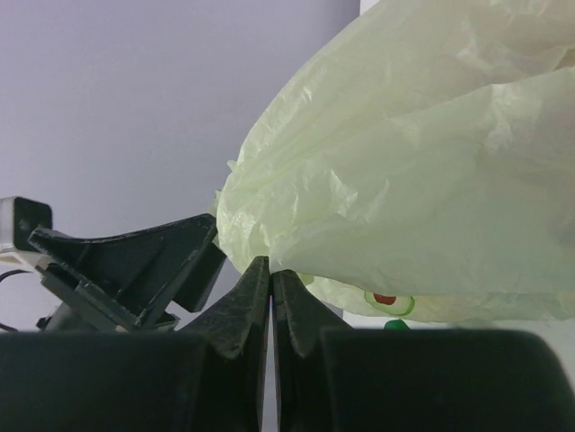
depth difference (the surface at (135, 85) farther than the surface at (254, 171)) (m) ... 0.37
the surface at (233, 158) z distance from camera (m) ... 0.59
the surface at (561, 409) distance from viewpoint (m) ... 0.03
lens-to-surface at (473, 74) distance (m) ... 0.16
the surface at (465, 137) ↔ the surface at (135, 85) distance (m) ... 0.50
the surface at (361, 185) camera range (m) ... 0.13
